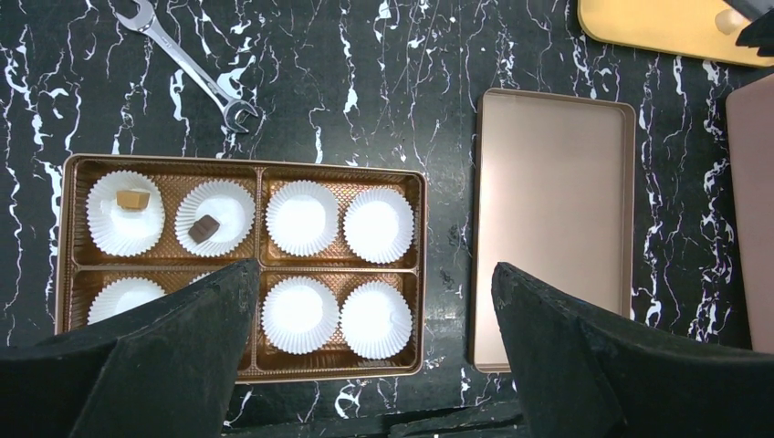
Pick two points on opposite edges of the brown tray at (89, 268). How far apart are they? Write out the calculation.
True span ≈ 32.2 cm
Edge pixels: (57, 264), (424, 278)
Span in pixels = sqrt((424 - 57)^2 + (278 - 264)^2) = 367 px
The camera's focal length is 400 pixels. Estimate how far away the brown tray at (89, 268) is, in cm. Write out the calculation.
Depth = focal length * true span / span in pixels = 400 * 32.2 / 367 = 35.1 cm
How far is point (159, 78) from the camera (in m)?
0.395
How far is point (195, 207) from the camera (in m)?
0.379
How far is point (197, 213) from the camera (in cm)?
38.1
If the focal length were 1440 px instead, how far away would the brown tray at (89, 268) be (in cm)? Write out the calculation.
Depth = focal length * true span / span in pixels = 1440 * 32.2 / 367 = 126.3 cm
